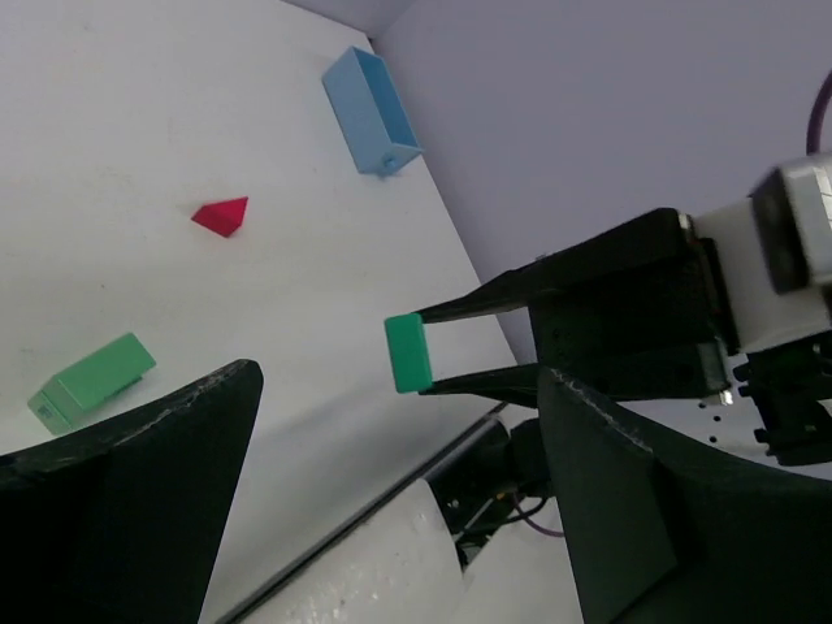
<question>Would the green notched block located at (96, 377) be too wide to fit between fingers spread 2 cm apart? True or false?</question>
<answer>true</answer>
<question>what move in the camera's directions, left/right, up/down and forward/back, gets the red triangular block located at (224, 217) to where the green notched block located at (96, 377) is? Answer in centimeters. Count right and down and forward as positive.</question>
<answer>(-2.1, +13.9, -17.1)</answer>
